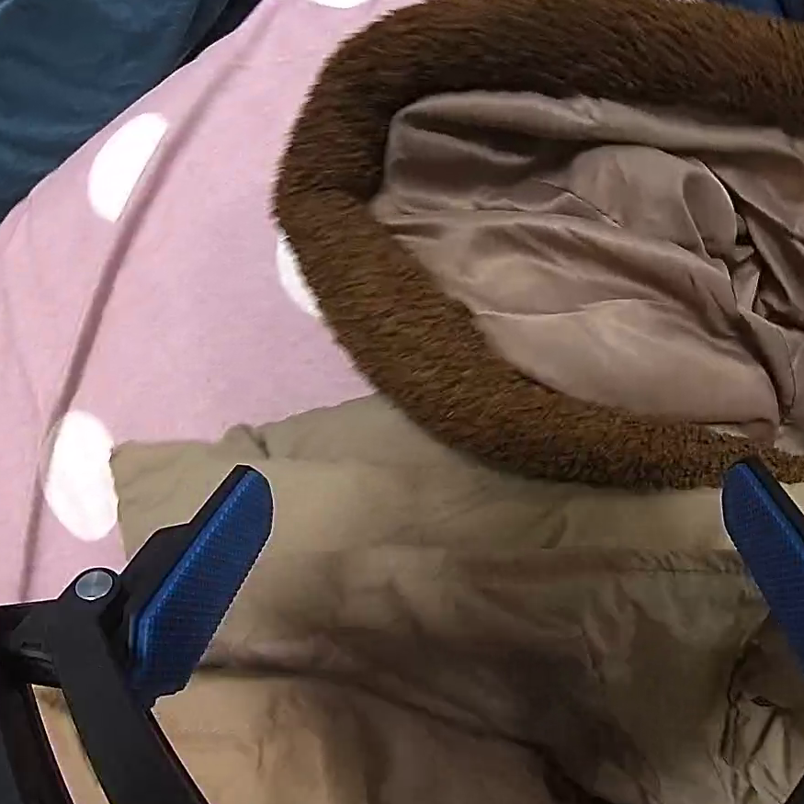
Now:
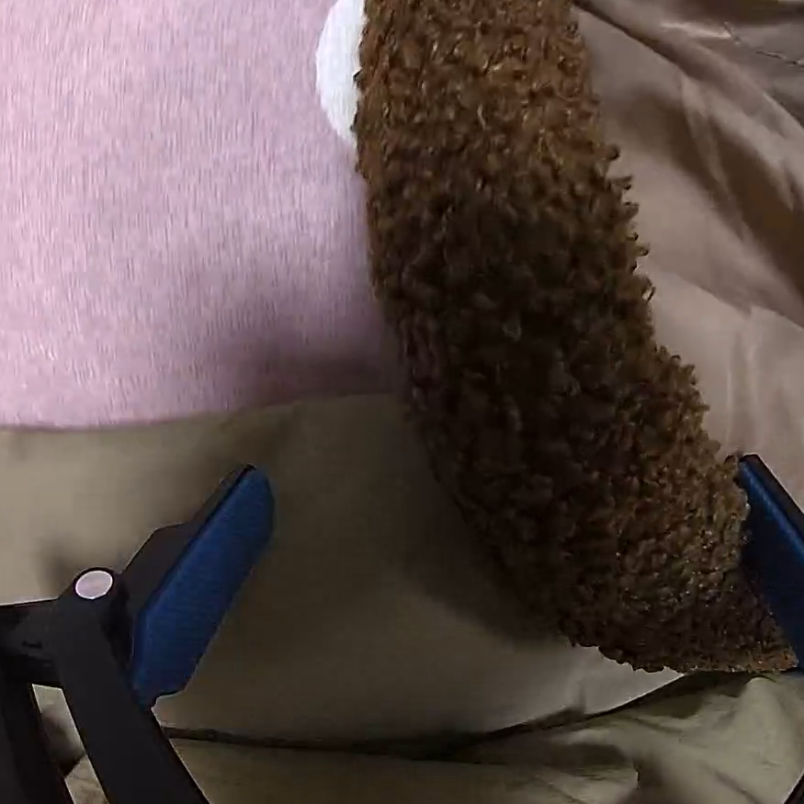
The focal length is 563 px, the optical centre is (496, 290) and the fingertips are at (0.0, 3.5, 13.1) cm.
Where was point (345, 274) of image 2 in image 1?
[343, 377]
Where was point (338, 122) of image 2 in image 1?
[308, 309]
